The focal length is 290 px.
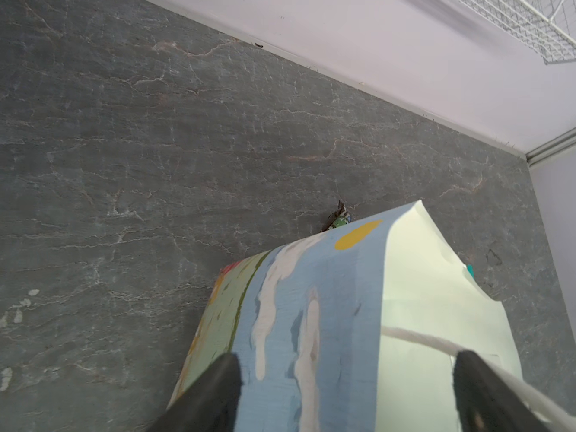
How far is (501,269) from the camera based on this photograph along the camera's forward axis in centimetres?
54.7

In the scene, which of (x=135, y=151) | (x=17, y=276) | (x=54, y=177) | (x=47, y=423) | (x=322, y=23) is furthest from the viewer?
(x=322, y=23)

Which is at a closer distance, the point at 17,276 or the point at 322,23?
the point at 17,276

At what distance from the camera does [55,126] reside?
15.14 inches

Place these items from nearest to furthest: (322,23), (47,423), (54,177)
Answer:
1. (47,423)
2. (54,177)
3. (322,23)

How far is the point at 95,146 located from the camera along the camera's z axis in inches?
15.37

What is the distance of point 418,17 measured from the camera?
467 mm

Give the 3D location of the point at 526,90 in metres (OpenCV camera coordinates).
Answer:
(0.523, -0.260, 0.549)

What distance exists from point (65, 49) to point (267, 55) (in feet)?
0.886

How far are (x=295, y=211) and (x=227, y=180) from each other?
0.338 feet

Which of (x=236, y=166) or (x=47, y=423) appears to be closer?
(x=47, y=423)

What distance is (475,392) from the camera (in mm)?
74

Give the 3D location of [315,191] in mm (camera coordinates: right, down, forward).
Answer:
(47, -37, 463)

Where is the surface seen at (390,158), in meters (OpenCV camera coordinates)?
(0.203, -0.105, 0.538)

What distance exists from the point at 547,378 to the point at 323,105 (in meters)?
0.663

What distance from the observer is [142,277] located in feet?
1.184

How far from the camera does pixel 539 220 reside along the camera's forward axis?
2.127 ft

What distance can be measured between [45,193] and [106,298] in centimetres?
12.4

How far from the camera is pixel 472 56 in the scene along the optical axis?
50.6cm

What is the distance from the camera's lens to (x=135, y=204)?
0.382m

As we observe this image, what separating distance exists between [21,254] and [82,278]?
55mm

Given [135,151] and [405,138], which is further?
[405,138]

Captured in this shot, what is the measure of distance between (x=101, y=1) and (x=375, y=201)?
48.9cm
